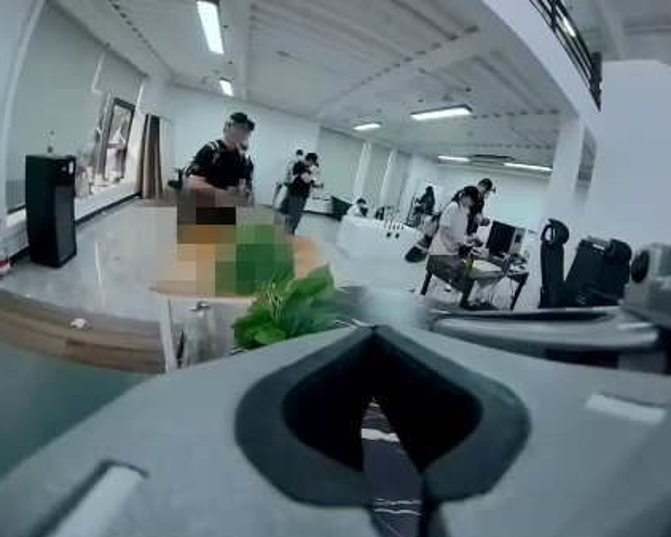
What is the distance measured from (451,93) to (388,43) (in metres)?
1.355

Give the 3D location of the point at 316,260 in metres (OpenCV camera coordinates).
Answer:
(-0.142, -0.057, 1.797)

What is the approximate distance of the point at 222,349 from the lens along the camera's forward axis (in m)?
1.844

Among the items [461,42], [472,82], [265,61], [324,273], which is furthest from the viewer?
[265,61]

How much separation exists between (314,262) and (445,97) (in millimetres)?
3252

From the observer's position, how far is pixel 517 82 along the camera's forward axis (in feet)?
5.546

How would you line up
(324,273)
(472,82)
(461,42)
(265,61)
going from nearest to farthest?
(324,273) < (461,42) < (472,82) < (265,61)

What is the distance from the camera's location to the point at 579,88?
1295mm

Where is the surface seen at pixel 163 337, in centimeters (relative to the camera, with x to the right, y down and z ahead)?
(-83.4, 36.0, 109.4)

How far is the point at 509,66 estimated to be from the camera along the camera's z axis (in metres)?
1.470

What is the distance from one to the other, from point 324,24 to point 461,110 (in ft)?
6.677

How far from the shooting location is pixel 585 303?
176.5 centimetres

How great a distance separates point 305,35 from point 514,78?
251.5 centimetres

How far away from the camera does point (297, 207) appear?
3965 millimetres

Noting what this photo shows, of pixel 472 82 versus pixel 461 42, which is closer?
pixel 461 42

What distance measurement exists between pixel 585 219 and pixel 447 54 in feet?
9.514

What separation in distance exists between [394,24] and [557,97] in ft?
6.141

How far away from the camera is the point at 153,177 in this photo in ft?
13.679

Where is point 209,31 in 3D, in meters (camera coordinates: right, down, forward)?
(-1.374, -2.207, 1.558)

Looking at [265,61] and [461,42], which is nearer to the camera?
[461,42]

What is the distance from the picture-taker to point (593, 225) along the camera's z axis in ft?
6.961

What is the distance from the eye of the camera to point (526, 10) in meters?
0.768
